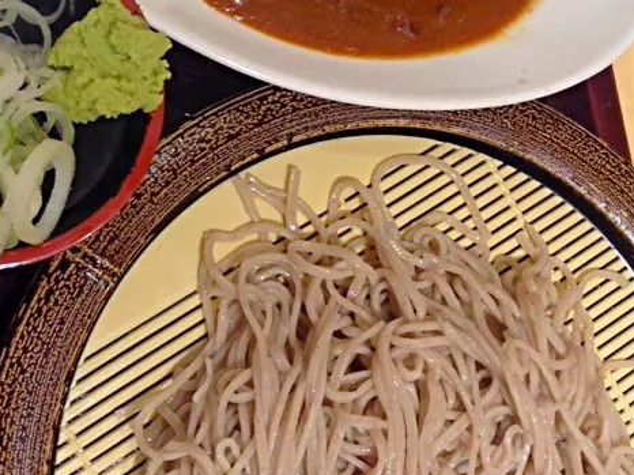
Input: What distance separates the green wasabi mound from the camera? Use cm.
Output: 27.5
Input: What's the camera depth reading for point (544, 443)? Use cm.
Output: 30.9
Input: what's the real distance point (448, 49) to the green wasabi mound @ (108, 63)
Use cm.
Output: 10.2
Input: please estimate depth for point (532, 238)
Use cm.
Output: 32.7
Input: Less than 60 cm from the camera: is that where point (448, 49) is? Write 1 for yes and 0 for no.
Output: 1
Input: Tell me the distance between the camera and point (445, 136). Use cm.
Output: 32.0
